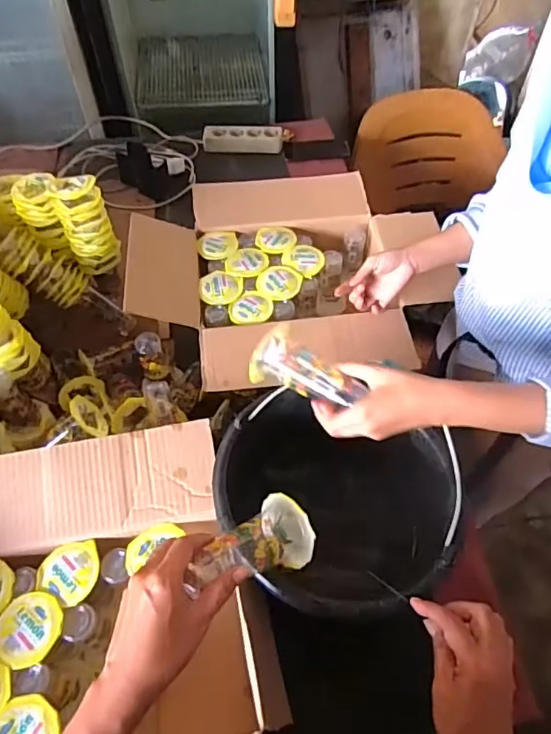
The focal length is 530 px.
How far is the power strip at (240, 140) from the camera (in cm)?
137.5
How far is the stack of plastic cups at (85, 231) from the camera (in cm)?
90.0
